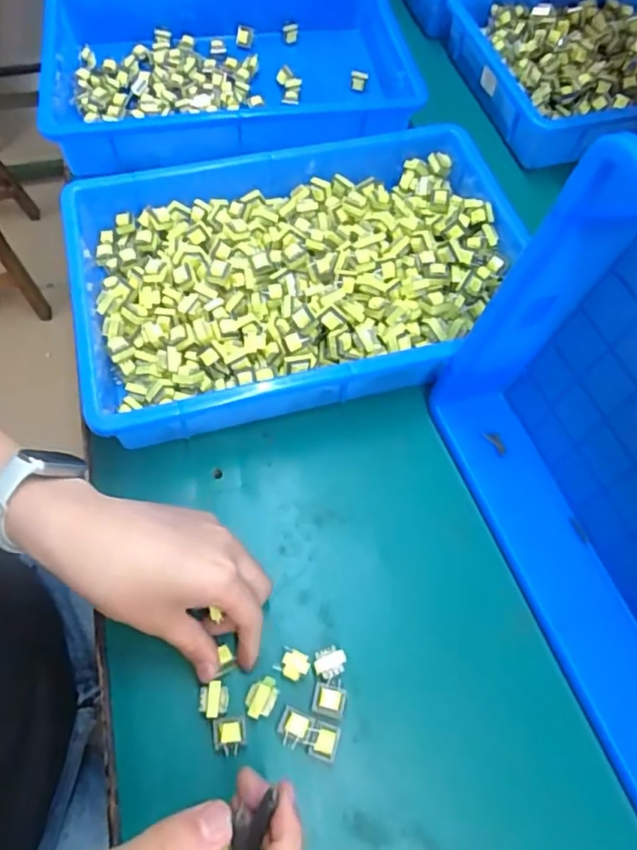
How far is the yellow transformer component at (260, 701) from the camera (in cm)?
36.6
